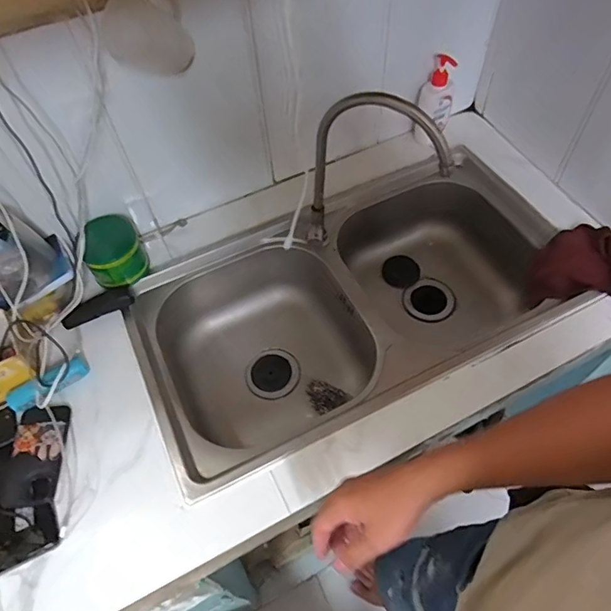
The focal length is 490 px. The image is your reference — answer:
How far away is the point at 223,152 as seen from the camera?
863 millimetres

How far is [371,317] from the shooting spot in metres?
0.829

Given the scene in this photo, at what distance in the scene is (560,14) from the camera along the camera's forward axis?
0.787 m

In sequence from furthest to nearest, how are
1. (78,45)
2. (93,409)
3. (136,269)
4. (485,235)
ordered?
(485,235) > (136,269) > (93,409) > (78,45)

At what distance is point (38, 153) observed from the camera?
707mm

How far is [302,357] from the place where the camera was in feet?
3.125

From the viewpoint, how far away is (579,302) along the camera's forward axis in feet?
2.567

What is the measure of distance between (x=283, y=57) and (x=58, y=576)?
0.805m

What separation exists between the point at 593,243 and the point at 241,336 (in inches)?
25.30

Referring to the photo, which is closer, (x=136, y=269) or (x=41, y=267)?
(x=41, y=267)

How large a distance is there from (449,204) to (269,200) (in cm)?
36.8

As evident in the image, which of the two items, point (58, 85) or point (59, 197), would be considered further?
point (59, 197)

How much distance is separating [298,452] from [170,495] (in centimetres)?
18.8

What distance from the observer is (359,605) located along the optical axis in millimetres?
1231

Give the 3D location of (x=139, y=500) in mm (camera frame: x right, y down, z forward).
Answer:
(-231, 271, 679)

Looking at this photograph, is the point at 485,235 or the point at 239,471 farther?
the point at 485,235

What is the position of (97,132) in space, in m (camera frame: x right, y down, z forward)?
(-0.312, -0.259, 0.733)

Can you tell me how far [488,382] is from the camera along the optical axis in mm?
738

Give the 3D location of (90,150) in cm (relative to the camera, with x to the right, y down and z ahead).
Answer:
(-32.8, -23.6, 74.7)

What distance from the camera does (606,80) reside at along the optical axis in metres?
0.811

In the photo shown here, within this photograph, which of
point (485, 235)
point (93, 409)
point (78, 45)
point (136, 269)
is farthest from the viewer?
point (485, 235)

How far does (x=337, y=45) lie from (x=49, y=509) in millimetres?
801

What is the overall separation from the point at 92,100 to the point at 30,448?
0.505m
